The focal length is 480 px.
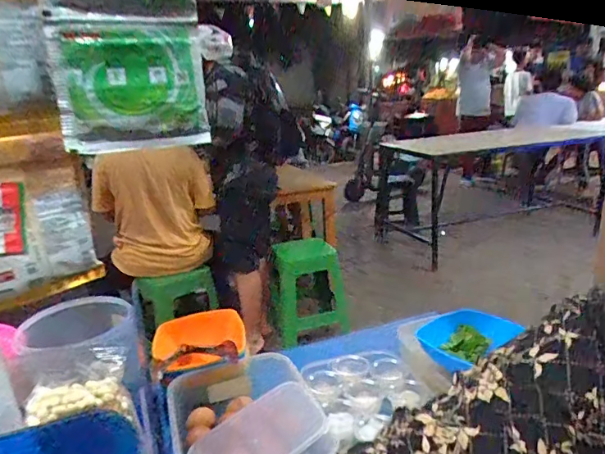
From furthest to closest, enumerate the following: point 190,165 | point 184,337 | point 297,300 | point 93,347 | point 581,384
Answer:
1. point 297,300
2. point 190,165
3. point 184,337
4. point 93,347
5. point 581,384

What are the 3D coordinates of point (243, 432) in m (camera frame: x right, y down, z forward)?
(-0.087, 0.304, 0.704)

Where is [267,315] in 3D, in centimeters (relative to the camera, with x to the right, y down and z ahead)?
(-17.4, 44.5, 237.8)

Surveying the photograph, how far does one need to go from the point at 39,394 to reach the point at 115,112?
205mm

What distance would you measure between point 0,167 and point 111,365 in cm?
43.2

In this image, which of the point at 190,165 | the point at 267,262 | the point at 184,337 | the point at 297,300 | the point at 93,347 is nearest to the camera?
the point at 93,347

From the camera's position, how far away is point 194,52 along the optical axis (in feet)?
1.096

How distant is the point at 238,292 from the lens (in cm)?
227.5

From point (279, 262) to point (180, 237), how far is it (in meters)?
0.482

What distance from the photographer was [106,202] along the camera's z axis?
1920mm

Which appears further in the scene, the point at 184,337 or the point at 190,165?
the point at 190,165

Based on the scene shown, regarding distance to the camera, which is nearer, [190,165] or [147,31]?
[147,31]

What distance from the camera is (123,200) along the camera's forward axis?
1.892m

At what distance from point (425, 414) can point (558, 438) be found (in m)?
0.068

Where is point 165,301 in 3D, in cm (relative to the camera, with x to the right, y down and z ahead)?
(-63.6, 34.4, 220.2)

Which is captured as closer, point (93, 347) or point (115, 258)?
point (93, 347)

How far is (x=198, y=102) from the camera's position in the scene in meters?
0.341

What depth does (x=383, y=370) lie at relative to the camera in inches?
33.36

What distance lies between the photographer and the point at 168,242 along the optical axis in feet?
6.589

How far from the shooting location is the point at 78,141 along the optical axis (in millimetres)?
316

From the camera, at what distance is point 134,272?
2.110m

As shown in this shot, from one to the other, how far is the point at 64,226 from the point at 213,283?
75.16 inches

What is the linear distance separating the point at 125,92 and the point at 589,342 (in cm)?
32.7
